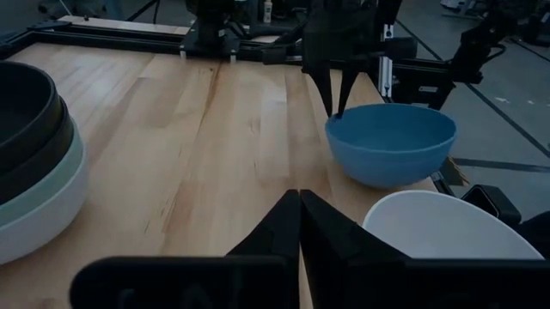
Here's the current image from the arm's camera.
The true width of the blue bowl at <390, 138> is 0.129m.
Of the blue bowl at <390, 138> and the black bowl at <29, 98>, the camera is closer to the black bowl.
Of the pair the pale mint green bowl at <31, 198> and the white bowl at <432, 226>, the one farther out is the white bowl.
